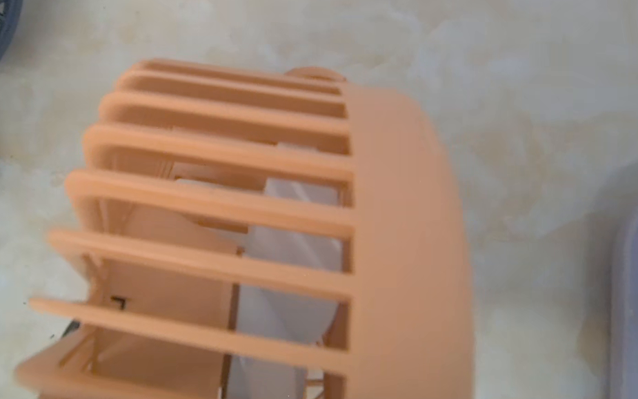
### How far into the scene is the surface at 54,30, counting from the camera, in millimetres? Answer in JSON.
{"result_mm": 215}

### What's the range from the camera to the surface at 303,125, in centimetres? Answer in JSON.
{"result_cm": 7.7}

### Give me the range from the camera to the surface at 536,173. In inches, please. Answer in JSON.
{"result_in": 9.0}

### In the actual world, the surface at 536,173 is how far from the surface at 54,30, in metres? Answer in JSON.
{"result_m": 0.239}

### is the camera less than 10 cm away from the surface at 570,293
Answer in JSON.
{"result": false}

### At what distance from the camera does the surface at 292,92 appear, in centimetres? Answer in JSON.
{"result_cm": 8.5}

